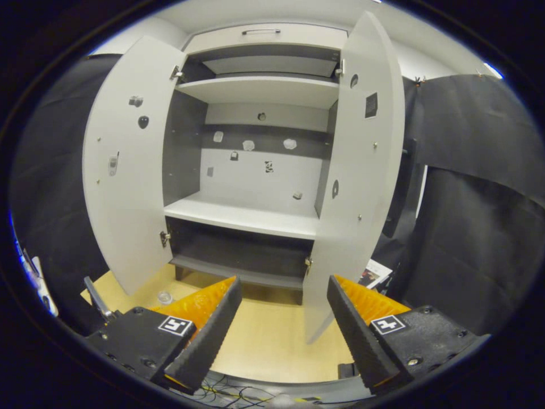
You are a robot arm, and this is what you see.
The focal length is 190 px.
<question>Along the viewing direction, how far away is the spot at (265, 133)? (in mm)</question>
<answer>The camera is 664 millimeters from the spot at (265, 133).</answer>
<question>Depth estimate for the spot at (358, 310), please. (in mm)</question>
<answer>The depth is 86 millimeters.</answer>
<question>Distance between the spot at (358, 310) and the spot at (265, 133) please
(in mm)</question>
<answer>The distance is about 703 millimeters.</answer>
